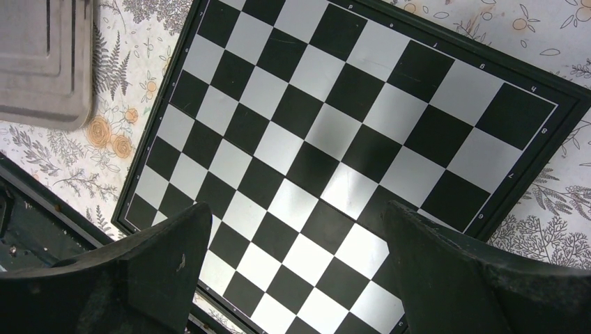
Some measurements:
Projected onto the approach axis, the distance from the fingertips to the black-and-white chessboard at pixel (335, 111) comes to 11.3 cm.
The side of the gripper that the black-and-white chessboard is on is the right.
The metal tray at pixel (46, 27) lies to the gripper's left.
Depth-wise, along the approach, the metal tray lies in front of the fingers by 29.5 cm.
